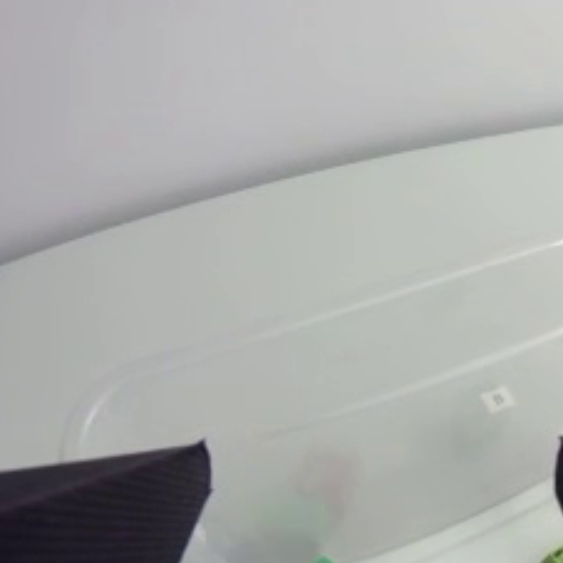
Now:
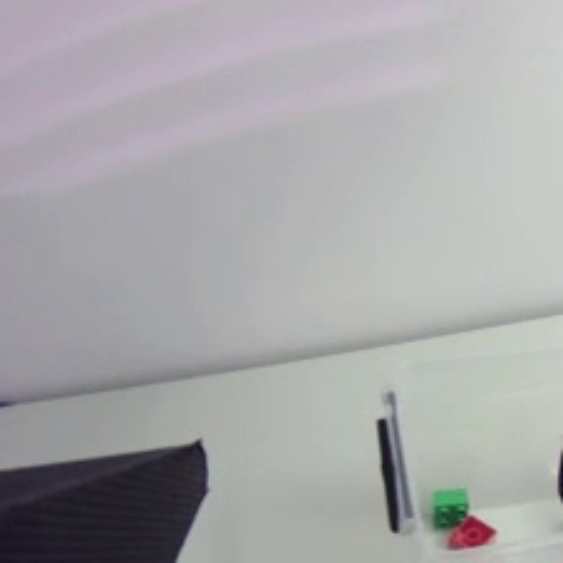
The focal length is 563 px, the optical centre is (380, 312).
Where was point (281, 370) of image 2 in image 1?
[66, 254]
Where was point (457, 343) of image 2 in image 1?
[324, 187]
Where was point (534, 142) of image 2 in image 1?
out of view
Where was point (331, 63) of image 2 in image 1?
out of view
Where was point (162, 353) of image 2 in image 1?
out of view
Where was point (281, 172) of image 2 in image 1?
out of view
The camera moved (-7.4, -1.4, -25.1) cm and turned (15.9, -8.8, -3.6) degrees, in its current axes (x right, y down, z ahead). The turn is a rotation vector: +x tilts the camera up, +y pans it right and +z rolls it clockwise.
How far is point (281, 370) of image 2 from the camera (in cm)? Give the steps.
Same point in image 1: (66, 254)
Lens distortion: too large to triangulate
Depth ≈ 71.8 cm
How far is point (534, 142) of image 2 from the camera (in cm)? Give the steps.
Same point in image 1: out of view, so can't triangulate
Depth ≈ 65.7 cm
